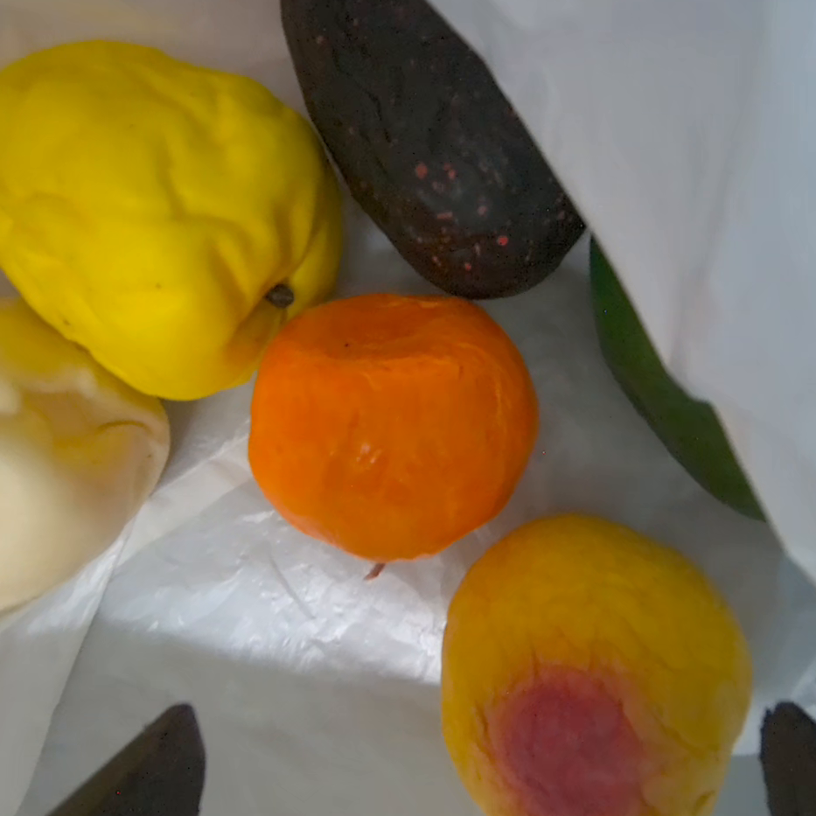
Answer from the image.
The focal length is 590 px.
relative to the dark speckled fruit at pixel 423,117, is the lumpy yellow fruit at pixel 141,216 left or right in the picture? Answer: left
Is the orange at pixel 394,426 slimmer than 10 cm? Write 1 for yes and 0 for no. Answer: 1
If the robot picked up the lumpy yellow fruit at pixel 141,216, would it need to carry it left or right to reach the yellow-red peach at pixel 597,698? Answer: right
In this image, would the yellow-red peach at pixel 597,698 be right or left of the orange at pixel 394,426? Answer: right
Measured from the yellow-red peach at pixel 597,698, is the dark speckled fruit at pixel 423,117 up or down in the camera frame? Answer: up
